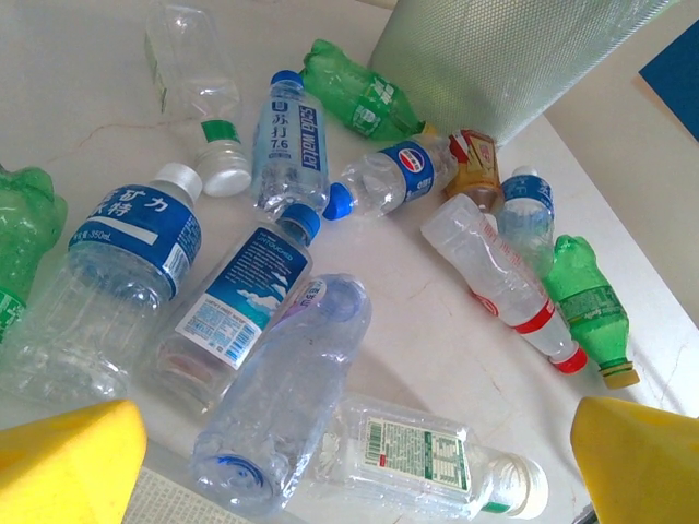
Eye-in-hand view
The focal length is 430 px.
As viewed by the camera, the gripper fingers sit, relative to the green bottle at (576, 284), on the left.
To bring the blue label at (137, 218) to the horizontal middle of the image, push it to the right.
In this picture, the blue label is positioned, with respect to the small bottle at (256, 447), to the left.
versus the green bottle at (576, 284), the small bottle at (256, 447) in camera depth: closer
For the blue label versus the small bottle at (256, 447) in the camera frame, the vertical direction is up.
